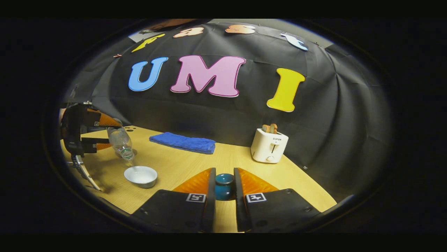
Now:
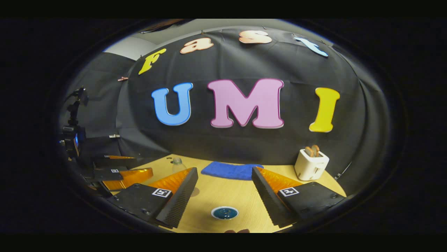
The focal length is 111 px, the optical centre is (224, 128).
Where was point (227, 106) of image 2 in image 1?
[189, 74]
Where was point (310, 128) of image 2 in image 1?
[268, 104]
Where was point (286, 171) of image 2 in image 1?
[240, 149]
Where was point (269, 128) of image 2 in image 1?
[223, 97]
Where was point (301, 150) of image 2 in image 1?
[259, 129]
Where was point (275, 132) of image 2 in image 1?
[230, 102]
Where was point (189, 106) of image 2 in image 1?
[157, 75]
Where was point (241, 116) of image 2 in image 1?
[198, 83]
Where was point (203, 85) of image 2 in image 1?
[176, 59]
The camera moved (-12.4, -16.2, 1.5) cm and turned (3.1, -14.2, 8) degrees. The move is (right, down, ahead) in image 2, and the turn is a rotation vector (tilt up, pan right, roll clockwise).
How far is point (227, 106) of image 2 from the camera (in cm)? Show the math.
Match in image 1: (189, 74)
Lens distortion: too large to triangulate
Depth by eye ≈ 61.9 cm
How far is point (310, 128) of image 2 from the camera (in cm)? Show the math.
Match in image 1: (268, 104)
Lens distortion: too large to triangulate
Depth by eye ≈ 50.5 cm
